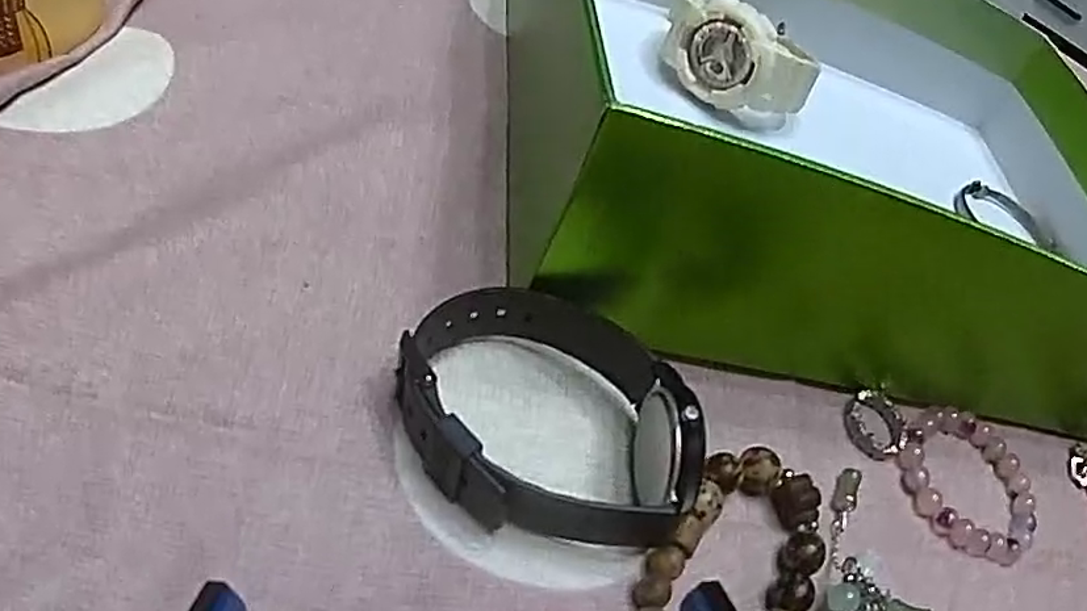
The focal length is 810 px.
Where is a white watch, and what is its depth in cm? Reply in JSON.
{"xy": [724, 53], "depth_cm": 27.1}
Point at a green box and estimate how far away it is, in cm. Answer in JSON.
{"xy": [747, 254], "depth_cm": 17.9}
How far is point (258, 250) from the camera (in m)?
0.204
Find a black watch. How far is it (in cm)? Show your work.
Location: (667, 450)
Edges: (396, 397), (704, 434)
Size in pixels = sqrt((704 - 396)^2 + (434 - 397)^2) = 310 px
Physical size: about 6.7 cm
Depth = focal length * physical size / size in pixels = 810 * 6.7 / 310 = 17.5 cm
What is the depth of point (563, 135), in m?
0.180
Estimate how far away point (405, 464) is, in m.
0.180
